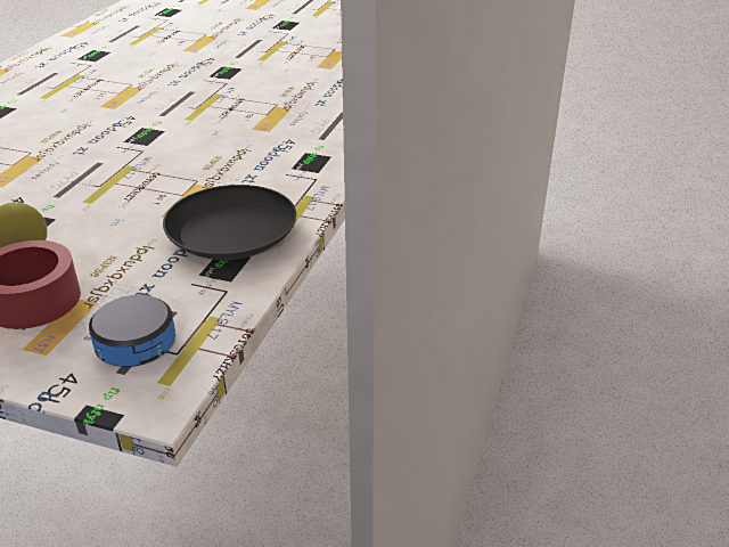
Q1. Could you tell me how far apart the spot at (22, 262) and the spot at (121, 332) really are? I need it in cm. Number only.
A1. 20.1

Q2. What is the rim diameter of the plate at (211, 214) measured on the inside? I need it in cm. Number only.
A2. 16.3

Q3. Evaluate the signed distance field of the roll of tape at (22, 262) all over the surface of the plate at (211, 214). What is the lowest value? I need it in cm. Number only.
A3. 11.6

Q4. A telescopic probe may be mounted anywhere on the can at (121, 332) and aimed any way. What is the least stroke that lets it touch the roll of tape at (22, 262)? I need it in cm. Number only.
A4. 6.0

